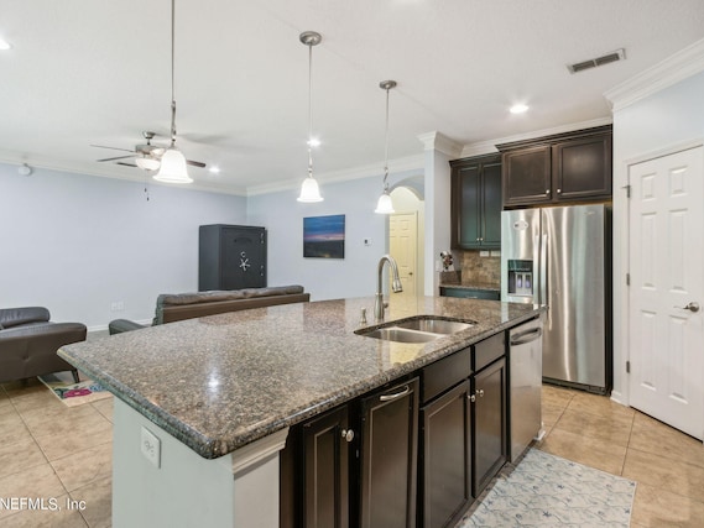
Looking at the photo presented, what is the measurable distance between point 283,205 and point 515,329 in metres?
5.62

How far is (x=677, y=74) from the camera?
269 cm

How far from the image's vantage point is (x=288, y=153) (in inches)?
204

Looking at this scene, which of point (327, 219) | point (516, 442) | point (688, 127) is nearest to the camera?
point (516, 442)

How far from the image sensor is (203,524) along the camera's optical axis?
0.92 m

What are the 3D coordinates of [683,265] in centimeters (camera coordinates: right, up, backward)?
(237, -1, -272)

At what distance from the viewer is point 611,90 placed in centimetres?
309

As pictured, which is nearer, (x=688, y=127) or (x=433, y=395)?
(x=433, y=395)

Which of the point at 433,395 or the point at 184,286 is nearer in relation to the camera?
the point at 433,395

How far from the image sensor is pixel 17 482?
2.07 metres

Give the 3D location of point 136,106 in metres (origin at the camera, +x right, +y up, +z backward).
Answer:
(-2.03, 1.48, -3.46)

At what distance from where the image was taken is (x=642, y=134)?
301cm

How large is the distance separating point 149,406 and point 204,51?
243 centimetres

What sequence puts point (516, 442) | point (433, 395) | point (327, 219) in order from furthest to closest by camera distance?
1. point (327, 219)
2. point (516, 442)
3. point (433, 395)

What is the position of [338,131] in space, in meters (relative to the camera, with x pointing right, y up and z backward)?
(-0.16, 1.48, -4.17)

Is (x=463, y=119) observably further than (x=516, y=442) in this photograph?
Yes

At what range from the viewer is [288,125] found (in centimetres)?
399

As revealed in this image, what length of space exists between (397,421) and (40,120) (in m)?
4.69

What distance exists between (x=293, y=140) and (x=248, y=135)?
0.54 m

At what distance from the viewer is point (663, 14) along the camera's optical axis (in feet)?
7.01

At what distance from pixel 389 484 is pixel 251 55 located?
2.66 m

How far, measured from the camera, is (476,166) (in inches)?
179

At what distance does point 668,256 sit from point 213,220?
685 centimetres
